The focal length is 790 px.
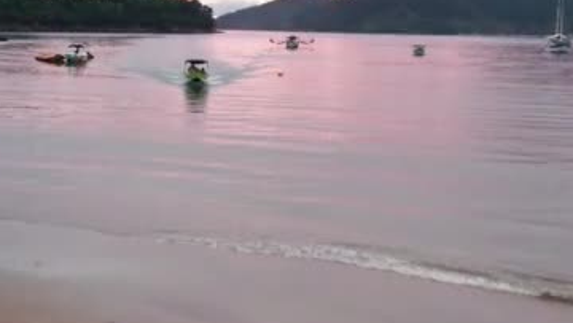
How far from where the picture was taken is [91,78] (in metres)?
64.1

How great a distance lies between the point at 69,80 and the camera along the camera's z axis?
61.9 m

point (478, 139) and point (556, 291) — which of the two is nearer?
point (556, 291)

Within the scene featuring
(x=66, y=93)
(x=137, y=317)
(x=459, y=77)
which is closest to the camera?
(x=137, y=317)

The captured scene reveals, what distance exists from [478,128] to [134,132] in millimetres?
15521

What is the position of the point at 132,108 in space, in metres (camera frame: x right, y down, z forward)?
(-8.18, -2.80, 41.75)

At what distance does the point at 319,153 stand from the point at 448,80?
47413 millimetres

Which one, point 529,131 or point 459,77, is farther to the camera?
point 459,77

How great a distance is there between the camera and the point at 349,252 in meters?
14.6

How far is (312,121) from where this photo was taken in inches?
1494

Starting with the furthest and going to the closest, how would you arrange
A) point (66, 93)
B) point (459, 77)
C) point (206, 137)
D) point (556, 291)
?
point (459, 77) > point (66, 93) > point (206, 137) > point (556, 291)

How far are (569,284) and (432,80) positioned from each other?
2400 inches

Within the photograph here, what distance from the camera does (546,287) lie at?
513 inches

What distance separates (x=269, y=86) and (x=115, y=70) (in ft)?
67.1

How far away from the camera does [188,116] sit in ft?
125

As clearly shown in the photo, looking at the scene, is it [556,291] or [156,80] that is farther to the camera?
[156,80]

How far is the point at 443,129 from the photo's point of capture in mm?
35657

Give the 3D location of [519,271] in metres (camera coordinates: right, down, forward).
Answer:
(4.06, 1.92, 13.87)

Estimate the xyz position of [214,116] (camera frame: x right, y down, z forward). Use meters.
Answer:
(-3.56, -2.19, 38.63)

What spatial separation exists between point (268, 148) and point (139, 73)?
151 feet

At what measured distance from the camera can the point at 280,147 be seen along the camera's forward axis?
28764 mm

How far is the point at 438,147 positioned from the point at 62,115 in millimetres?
18110

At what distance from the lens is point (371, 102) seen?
1964 inches
